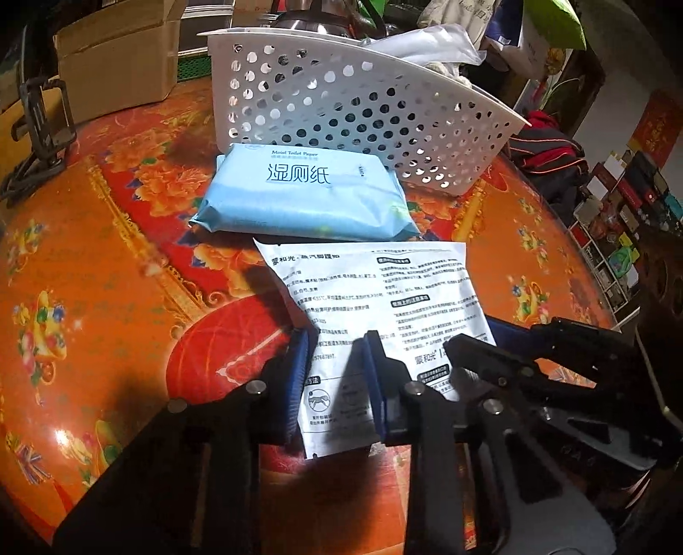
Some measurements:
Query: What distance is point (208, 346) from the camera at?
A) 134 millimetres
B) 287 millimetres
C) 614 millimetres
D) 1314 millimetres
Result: A) 134 millimetres
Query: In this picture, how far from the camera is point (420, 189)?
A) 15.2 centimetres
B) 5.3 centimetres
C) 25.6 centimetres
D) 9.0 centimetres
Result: C) 25.6 centimetres
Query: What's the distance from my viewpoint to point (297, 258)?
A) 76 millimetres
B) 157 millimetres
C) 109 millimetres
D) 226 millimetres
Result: B) 157 millimetres
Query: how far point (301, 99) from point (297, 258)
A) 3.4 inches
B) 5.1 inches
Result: B) 5.1 inches
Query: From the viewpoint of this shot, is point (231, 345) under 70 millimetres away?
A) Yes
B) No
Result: B) No
